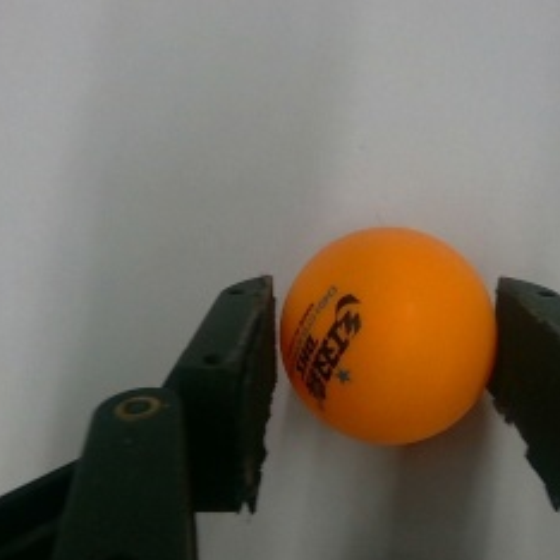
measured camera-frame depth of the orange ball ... 7.5 cm
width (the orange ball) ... 3.4 cm
